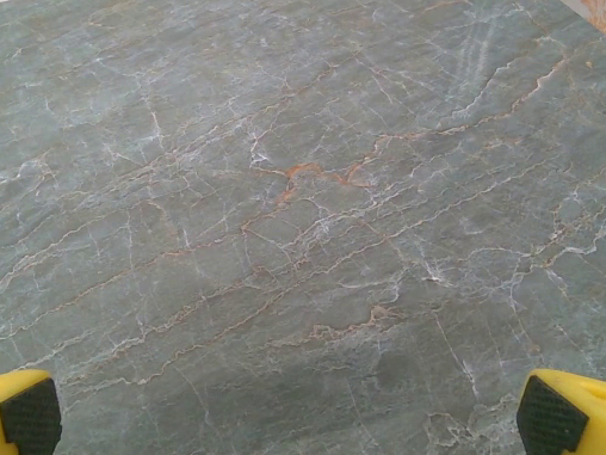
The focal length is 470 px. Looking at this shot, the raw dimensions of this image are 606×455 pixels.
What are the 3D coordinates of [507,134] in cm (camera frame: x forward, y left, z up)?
(23.5, -10.2, 4.7)

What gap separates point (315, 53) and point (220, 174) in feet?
0.372

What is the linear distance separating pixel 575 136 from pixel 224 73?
0.195m

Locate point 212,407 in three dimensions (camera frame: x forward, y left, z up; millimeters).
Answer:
(161, 31, -62)

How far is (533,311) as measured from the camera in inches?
6.97

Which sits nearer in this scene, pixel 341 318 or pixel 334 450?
pixel 334 450

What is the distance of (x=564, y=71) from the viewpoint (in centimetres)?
26.4

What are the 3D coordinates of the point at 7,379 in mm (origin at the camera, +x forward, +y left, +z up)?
(82, 53, -27)

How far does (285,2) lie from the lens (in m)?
0.331

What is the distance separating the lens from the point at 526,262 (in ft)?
0.623

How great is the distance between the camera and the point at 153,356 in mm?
173

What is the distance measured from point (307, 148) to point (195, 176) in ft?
0.190

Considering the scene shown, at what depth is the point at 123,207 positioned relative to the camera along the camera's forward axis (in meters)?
0.219

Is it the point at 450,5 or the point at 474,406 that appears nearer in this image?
the point at 474,406

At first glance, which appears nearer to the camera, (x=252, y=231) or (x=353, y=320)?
(x=353, y=320)

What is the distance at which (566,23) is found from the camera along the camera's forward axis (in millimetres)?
294

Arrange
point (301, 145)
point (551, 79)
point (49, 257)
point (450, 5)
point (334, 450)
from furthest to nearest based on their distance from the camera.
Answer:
point (450, 5) > point (551, 79) > point (301, 145) > point (49, 257) > point (334, 450)

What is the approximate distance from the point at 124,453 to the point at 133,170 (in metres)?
0.135

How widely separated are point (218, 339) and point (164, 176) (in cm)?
9.5

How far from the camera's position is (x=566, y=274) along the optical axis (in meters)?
0.186

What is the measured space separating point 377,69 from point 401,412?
194 mm

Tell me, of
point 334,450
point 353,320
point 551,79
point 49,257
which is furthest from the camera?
point 551,79

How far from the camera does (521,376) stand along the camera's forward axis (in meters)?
0.162
